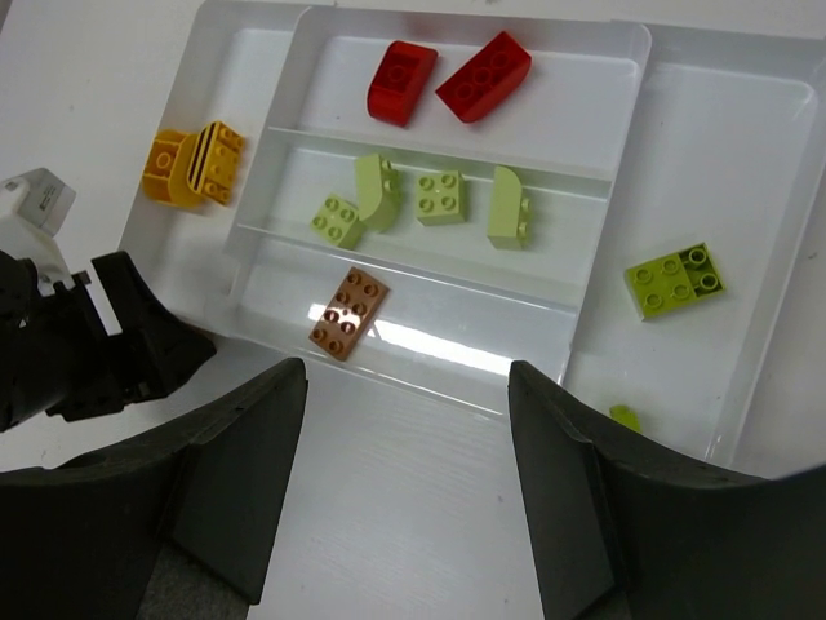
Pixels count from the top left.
Which way is the white tray seen at [605, 32] from the gripper, left or right?
right
Camera-to-white tray seen at [605, 32] range, in millimetres?
328 millimeters
